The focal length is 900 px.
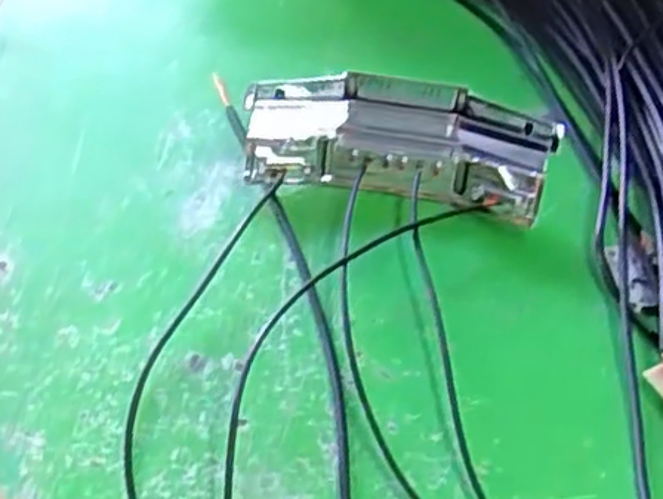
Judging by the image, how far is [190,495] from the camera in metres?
0.237

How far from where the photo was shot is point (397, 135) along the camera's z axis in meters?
0.305

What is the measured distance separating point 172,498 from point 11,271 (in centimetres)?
9.4

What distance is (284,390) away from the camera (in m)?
0.256

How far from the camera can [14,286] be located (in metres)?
0.278

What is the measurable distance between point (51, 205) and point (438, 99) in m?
0.134

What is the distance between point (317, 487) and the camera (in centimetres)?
23.9

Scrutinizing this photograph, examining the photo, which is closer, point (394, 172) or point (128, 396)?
point (128, 396)

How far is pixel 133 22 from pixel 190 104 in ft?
0.184

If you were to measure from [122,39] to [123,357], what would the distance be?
0.153 meters

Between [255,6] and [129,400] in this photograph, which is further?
[255,6]

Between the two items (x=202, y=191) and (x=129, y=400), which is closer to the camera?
(x=129, y=400)

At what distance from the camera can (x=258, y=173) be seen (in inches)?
11.80

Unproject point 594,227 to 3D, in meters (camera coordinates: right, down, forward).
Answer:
(0.085, -0.007, 0.293)

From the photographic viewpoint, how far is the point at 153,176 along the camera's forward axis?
1.021 ft

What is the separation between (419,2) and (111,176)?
0.149 meters

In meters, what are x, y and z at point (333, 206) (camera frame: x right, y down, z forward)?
(0.001, -0.014, 0.301)

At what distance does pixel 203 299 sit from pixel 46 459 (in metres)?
0.064

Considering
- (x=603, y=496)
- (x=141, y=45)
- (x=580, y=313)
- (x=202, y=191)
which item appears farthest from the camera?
(x=141, y=45)

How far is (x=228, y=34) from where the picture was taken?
35.6cm

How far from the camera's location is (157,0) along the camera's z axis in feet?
1.238

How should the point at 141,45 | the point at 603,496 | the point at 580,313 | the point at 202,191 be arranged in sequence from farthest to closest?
the point at 141,45 > the point at 202,191 > the point at 580,313 > the point at 603,496

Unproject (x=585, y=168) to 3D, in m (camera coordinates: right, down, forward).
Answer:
(0.087, -0.028, 0.310)
